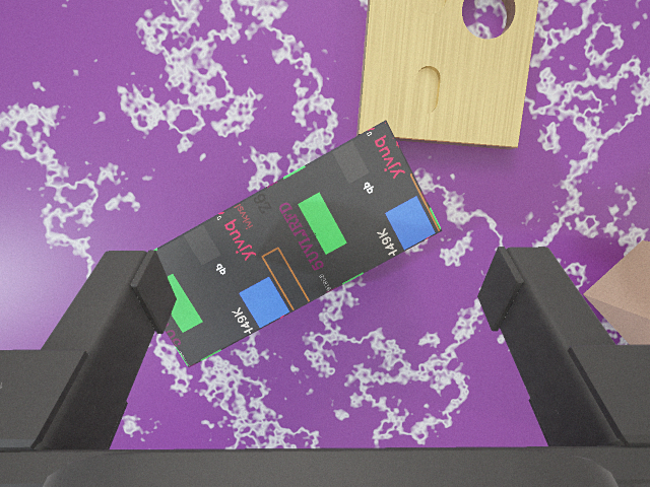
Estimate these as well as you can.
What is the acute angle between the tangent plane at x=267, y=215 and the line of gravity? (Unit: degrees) ~90°
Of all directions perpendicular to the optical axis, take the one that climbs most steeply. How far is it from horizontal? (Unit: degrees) ~8°
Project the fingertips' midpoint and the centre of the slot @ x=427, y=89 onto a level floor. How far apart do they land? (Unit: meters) ~0.104 m
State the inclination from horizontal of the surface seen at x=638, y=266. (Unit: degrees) ~90°
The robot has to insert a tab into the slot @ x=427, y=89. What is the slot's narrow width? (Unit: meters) ~0.014 m
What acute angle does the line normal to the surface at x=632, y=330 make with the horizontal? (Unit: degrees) ~0°
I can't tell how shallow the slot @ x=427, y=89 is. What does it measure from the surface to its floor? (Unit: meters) ~0.004 m
